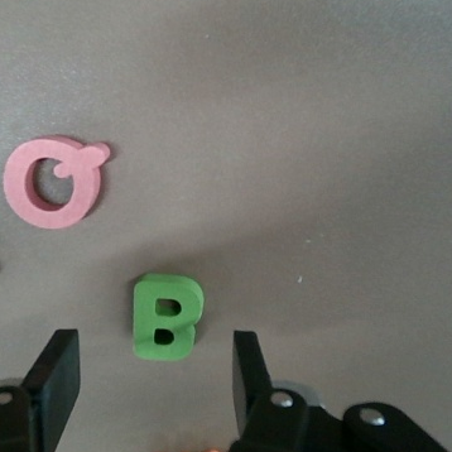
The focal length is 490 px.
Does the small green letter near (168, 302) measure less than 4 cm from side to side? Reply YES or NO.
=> YES
